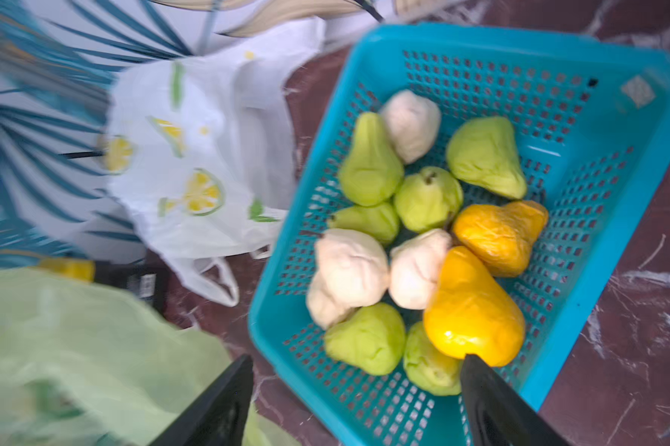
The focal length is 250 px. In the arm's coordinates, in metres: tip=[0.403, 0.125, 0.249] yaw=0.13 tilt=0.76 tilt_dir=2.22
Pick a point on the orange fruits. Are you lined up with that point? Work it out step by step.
Orange fruits: pixel (474, 309)
Going straight down, the gripper lands at: (426, 314)
Gap right in the image ~ 0.038 m
Gap up in the image ~ 0.008 m
Image right, in the arm's axes = (cos(yaw), sin(yaw)) = (cos(0.13), sin(0.13)) = (0.992, 0.130)
Image up, in the arm's axes = (-sin(yaw), cos(yaw)) = (-0.130, 0.992)
Move = gap right * image right + gap up * image up = 0.038 * (0.992, 0.130) + 0.008 * (-0.130, 0.992) = (0.037, 0.013) m
Target = tip + move = (0.403, 0.125) + (0.037, 0.013) = (0.440, 0.138) m
Length of the move = sqrt(0.037**2 + 0.013**2) = 0.039 m
Lined up (within 0.02 m)? 0.039 >= 0.02, so no
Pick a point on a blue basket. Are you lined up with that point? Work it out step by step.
Blue basket: pixel (588, 46)
Going straight down, the gripper lands at: (426, 314)
Gap right in the image ~ 0.125 m
Gap up in the image ~ 0.182 m
Image right, in the arm's axes = (cos(yaw), sin(yaw)) = (cos(0.13), sin(0.13)) = (0.992, 0.130)
Image up, in the arm's axes = (-sin(yaw), cos(yaw)) = (-0.130, 0.992)
Move = gap right * image right + gap up * image up = 0.125 * (0.992, 0.130) + 0.182 * (-0.130, 0.992) = (0.100, 0.197) m
Target = tip + move = (0.403, 0.125) + (0.100, 0.197) = (0.503, 0.322) m
Length of the move = sqrt(0.100**2 + 0.197**2) = 0.221 m
Lined up (within 0.02 m)? 0.221 >= 0.02, so no
